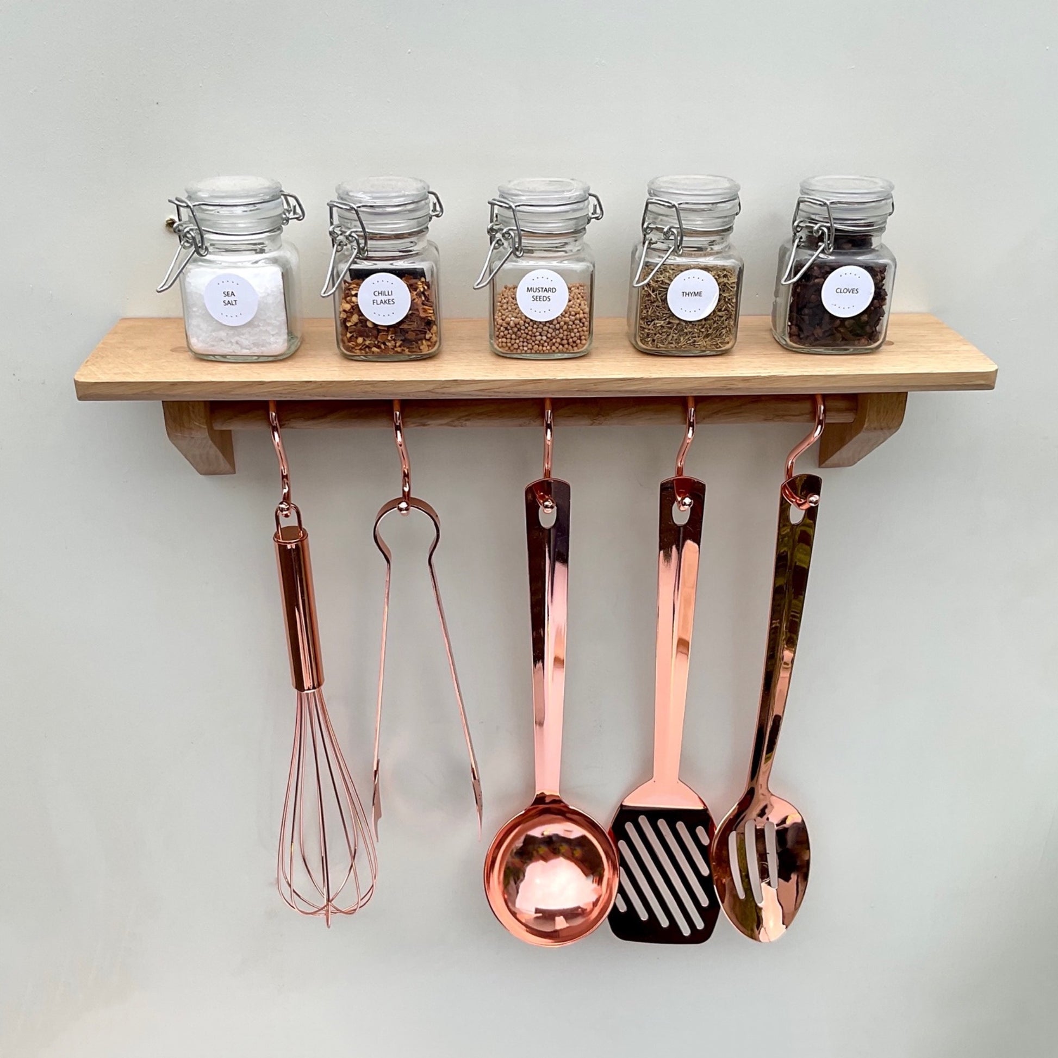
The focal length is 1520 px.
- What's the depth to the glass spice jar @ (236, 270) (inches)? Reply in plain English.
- The glass spice jar @ (236, 270) appears at a camera distance of 28.3 inches.
